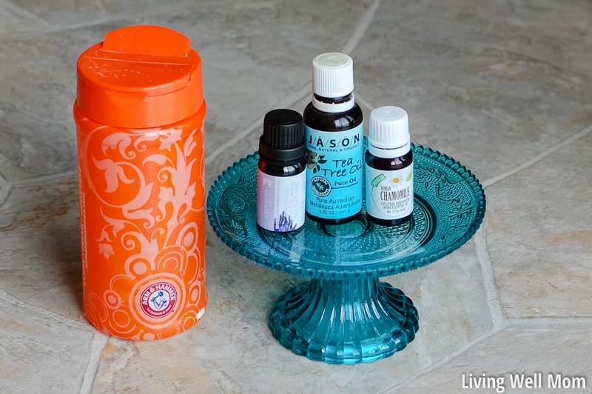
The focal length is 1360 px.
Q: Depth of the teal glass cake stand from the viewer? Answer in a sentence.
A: It's roughly 71.8 centimeters from the lens.
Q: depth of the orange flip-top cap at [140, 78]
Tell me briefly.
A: 71.2 centimeters.
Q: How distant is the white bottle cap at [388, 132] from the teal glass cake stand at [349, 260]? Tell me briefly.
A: 7.0 centimeters or so.
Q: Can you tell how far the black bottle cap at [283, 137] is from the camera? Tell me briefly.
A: Roughly 70.8 centimeters from the viewpoint.
